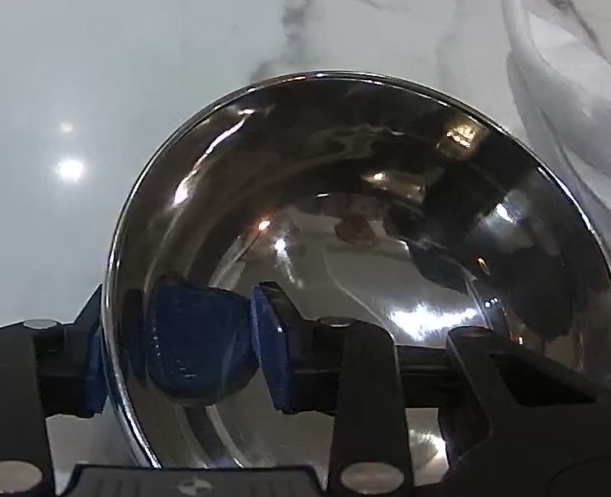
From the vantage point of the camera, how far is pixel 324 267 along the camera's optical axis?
19.0 centimetres

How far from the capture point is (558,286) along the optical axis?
179mm

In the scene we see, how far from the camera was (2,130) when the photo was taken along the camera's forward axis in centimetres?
19.5

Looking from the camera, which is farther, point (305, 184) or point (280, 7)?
point (280, 7)

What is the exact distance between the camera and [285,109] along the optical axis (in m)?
0.17

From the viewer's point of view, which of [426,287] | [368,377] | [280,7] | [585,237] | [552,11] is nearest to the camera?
[368,377]

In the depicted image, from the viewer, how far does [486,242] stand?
19.5 centimetres

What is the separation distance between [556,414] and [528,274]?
0.12 meters

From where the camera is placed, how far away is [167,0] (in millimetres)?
252

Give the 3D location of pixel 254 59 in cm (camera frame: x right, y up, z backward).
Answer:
(-2.0, 7.9, -25.0)

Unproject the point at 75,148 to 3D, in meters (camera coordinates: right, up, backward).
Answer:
(-0.080, 0.034, -0.202)

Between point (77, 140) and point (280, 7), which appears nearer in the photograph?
point (77, 140)

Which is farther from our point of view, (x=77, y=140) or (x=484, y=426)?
(x=77, y=140)

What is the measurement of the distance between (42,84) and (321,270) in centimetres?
12.4

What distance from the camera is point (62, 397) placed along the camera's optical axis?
0.306 ft

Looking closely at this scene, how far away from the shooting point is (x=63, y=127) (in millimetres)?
204

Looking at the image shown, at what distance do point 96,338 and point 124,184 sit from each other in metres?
0.10

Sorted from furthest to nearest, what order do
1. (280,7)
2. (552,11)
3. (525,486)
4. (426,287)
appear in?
(552,11) > (280,7) > (426,287) > (525,486)

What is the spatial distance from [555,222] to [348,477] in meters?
0.14

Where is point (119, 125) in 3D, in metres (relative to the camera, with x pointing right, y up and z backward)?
(-0.067, 0.044, -0.212)

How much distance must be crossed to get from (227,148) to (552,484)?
0.13 metres

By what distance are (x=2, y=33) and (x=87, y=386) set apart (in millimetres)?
183

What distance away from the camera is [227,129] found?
0.17 m
